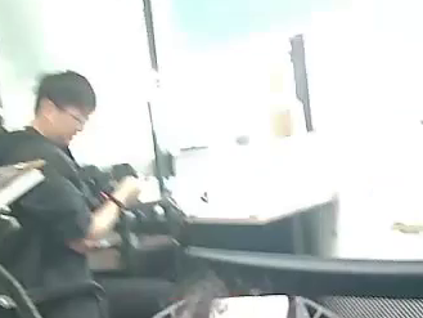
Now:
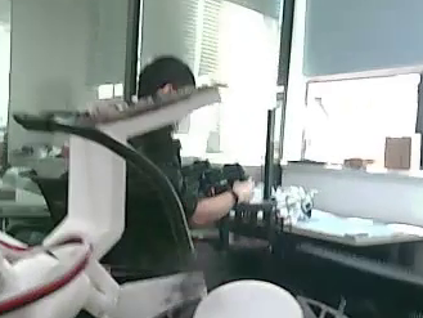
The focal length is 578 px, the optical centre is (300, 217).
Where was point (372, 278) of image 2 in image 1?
[259, 263]
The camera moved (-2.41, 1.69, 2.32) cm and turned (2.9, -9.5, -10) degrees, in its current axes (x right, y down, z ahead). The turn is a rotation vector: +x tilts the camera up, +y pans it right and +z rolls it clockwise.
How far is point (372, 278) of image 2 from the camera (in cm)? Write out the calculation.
Match in image 1: (259, 263)
Lens distortion: small
Without the rotation = (259, 263) rotated by (-2.9, 9.5, 10) degrees = (345, 293)
Parallax in x = 345 − 372 = -27 px
Pixels from centre = 345 − 300 = 45 px
Depth = (focal length × move right − pixels from centre × move ahead) ÷ parallax = (578 × (-2.41) − 45 × 2.32) ÷ (-27) = (-1392.98 − 104.4) ÷ (-27) = -1497.38 ÷ (-27) = 55.5 cm
